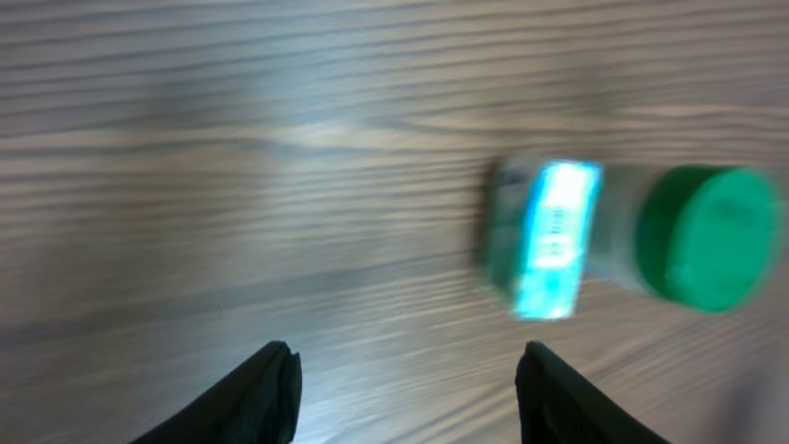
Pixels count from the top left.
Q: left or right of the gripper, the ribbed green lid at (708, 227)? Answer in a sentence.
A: To reach the ribbed green lid at (708, 227), the hand has to go right.
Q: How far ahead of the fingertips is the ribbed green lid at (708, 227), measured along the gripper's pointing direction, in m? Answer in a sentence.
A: Only counting the approach direction, the ribbed green lid at (708, 227) is forward of the fingertip plane by 0.080 metres.
